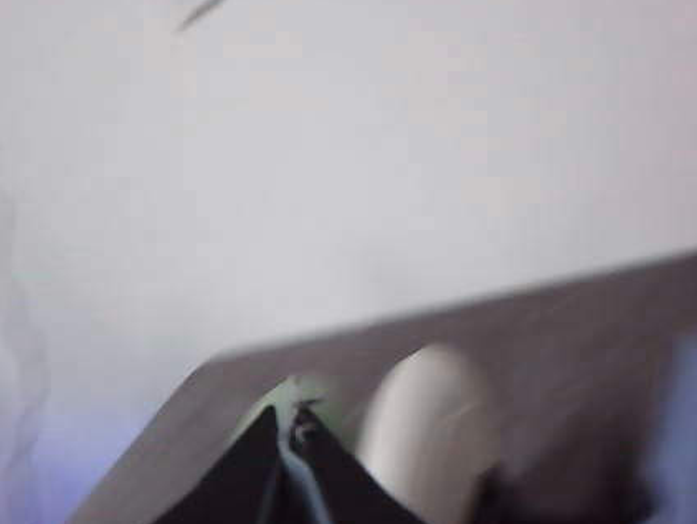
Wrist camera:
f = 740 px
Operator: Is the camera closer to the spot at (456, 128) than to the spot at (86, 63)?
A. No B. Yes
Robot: B
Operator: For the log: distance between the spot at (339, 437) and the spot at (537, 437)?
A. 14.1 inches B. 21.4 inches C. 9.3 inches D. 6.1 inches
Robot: C
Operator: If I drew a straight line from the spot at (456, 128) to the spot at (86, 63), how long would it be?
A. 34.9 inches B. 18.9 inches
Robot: B
